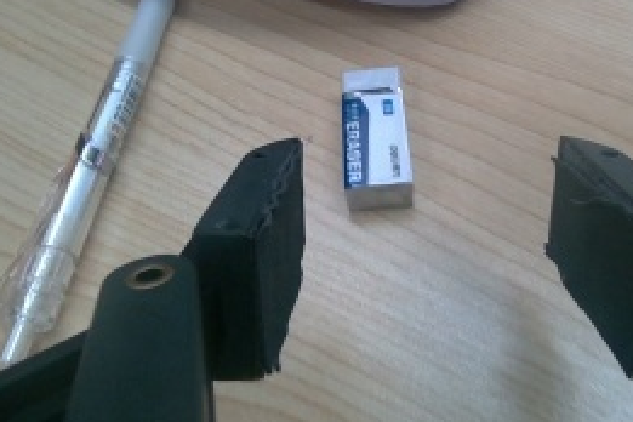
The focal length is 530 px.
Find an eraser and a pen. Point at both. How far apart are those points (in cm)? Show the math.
Eraser: at (377, 149), depth ≈ 14.1 cm
Pen: at (37, 277), depth ≈ 12.6 cm
Gap across the image ≈ 8.7 cm
Depth gap = 14.1 − 12.6 = 1.5 cm
Straight-line distance = √(gap across the image² + depth gap²) = √(8.7² + 1.5²) = 8.8 cm
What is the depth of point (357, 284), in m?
0.130
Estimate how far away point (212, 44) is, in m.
0.188
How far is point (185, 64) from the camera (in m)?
0.182
